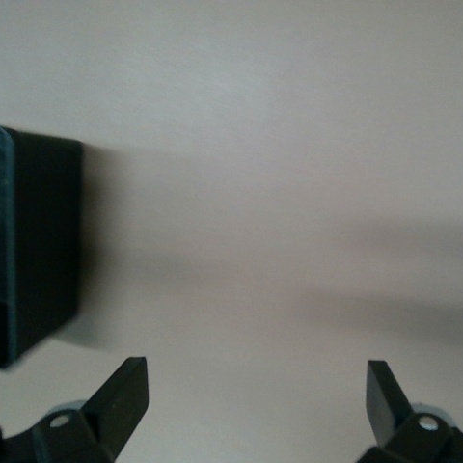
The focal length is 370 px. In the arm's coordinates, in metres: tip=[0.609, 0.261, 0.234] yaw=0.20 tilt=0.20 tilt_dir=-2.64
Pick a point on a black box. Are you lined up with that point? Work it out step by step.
Black box: pixel (27, 173)
Going straight down, the gripper lands at: (315, 252)
Offset right in the image ~ -0.252 m
Offset up in the image ~ 0.086 m
Image right, in the arm's axes = (cos(yaw), sin(yaw)) = (cos(0.20), sin(0.20)) = (0.980, 0.199)
Image up, in the arm's axes = (-sin(yaw), cos(yaw)) = (-0.199, 0.980)
Move = offset right * image right + offset up * image up = -0.252 * (0.980, 0.199) + 0.086 * (-0.199, 0.980) = (-0.264, 0.034) m
Goal = tip + move = (0.609, 0.261) + (-0.264, 0.034) = (0.345, 0.295) m
Length of the move = sqrt((-0.264)**2 + 0.034**2) = 0.266 m
Lined up (within 0.02 m)? 0.266 >= 0.02, so no
